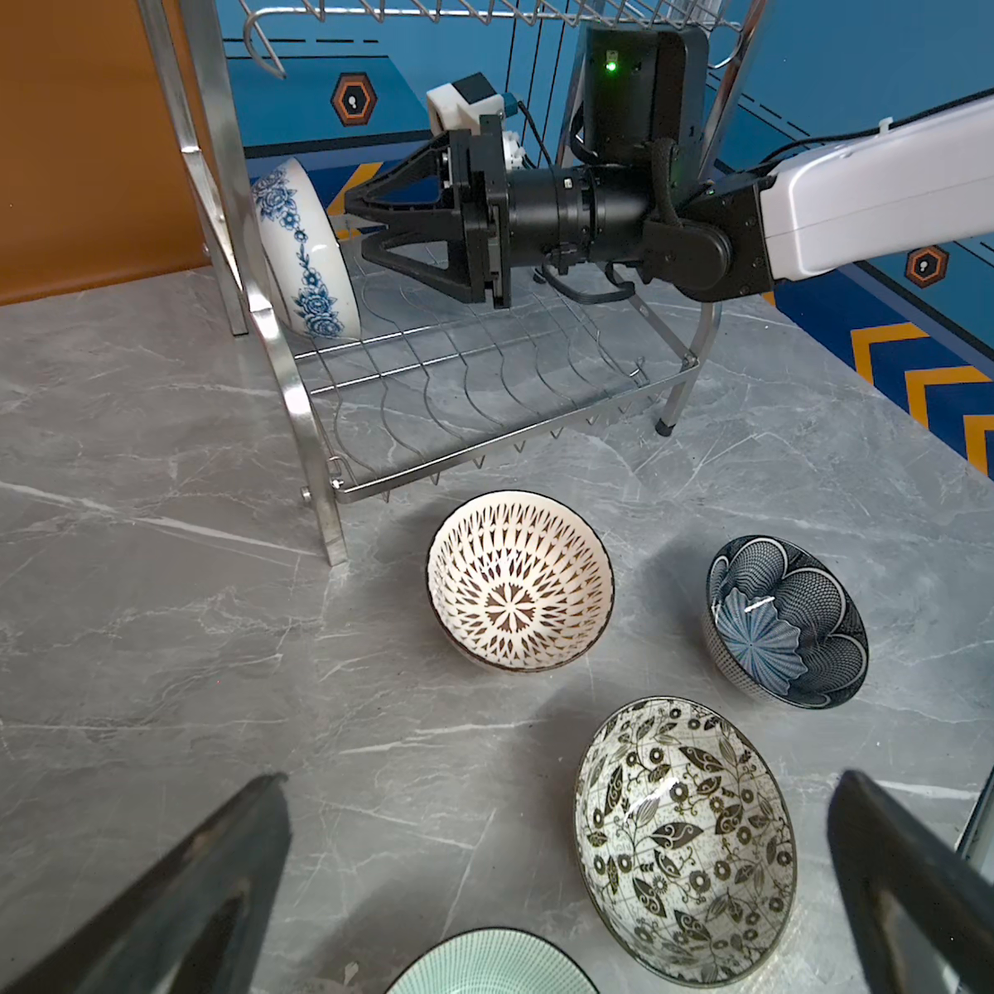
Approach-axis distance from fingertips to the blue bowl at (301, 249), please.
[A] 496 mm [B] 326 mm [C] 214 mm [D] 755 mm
[B] 326 mm
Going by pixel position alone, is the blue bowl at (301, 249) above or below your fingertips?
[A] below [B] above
[B] above
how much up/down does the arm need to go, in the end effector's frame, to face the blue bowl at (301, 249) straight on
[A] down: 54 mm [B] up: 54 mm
[B] up: 54 mm
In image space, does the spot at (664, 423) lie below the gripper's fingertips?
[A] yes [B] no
[B] no
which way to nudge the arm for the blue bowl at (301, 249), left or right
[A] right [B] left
[B] left
